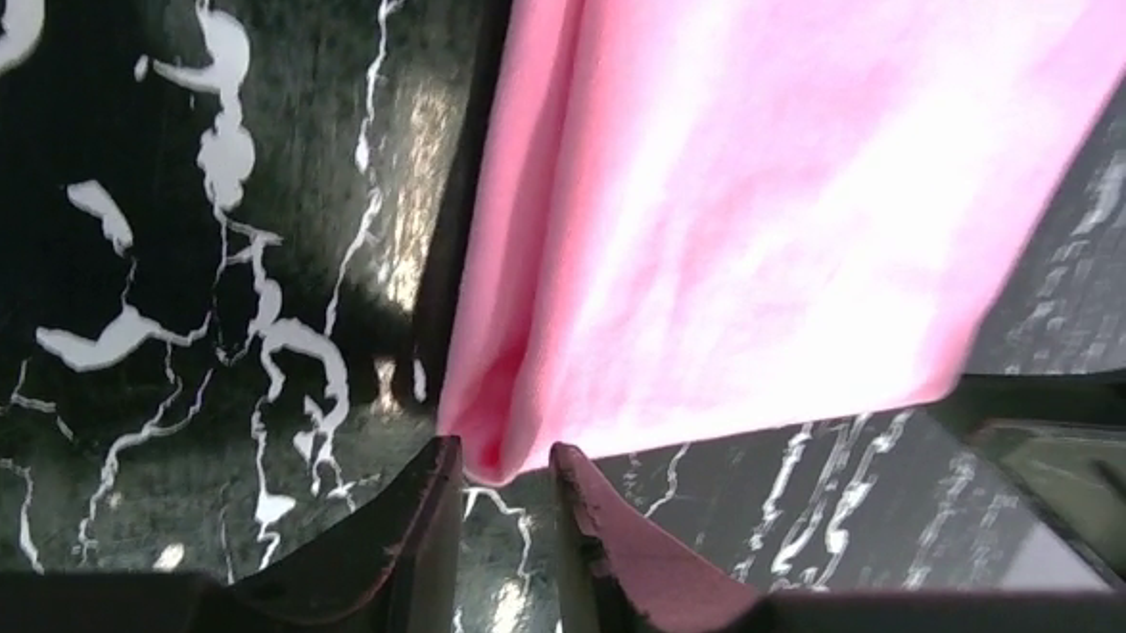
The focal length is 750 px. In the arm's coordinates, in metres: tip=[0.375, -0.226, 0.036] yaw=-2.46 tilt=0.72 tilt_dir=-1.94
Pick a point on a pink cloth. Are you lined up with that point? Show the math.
Pink cloth: pixel (791, 121)
Spot straight below the gripper: (465, 423)
Error right in the picture ≈ 0.076 m
Error up in the picture ≈ 0.056 m
Picture right, in the arm's axes = (cos(yaw), sin(yaw)) = (cos(-2.46), sin(-2.46)) = (-0.777, -0.630)
Picture up, in the arm's axes = (-sin(yaw), cos(yaw)) = (0.630, -0.777)
Move = error right × picture right + error up × picture up = 0.076 × (-0.777, -0.630) + 0.056 × (0.630, -0.777) = (-0.024, -0.091) m
Goal = tip + move = (0.375, -0.226) + (-0.024, -0.091) = (0.351, -0.317) m
Length of the move = √((-0.024)² + (-0.091)²) = 0.094 m
Lined up (within 0.02 m)? 0.094 ≥ 0.02, so no
